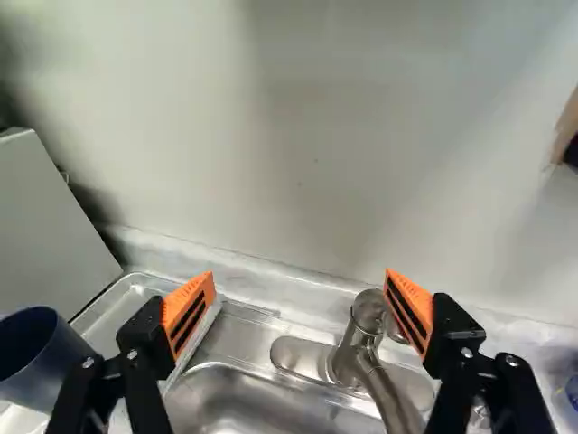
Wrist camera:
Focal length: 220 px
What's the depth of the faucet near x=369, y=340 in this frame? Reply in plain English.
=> Somewhere near 0.252 m.
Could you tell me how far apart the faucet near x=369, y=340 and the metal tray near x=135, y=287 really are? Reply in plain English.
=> roughly 0.483 m
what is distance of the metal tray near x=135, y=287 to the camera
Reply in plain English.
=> Estimated at 0.462 m.
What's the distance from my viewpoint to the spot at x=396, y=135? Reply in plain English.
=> Maybe 0.234 m.
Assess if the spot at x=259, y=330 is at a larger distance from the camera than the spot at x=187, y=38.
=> Yep
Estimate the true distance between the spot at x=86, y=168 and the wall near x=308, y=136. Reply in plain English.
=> roughly 0.435 m
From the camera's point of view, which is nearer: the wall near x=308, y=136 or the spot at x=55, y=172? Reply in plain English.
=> Looks like the wall near x=308, y=136.
